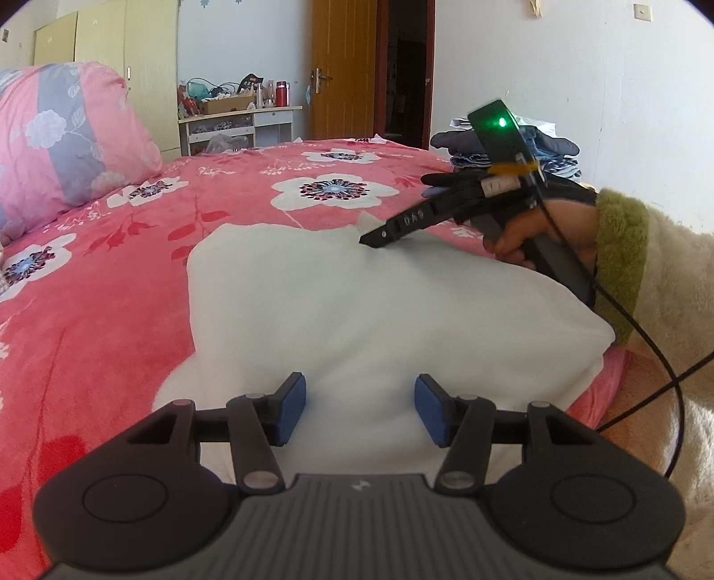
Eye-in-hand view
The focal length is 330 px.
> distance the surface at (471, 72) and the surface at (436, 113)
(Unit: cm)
42.4 centimeters
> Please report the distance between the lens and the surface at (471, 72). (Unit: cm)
154.2 centimeters
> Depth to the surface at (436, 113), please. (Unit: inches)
75.9 inches
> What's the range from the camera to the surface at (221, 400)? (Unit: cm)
14.6 centimeters
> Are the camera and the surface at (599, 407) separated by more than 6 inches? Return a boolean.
True
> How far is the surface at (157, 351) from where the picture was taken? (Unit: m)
0.211 meters
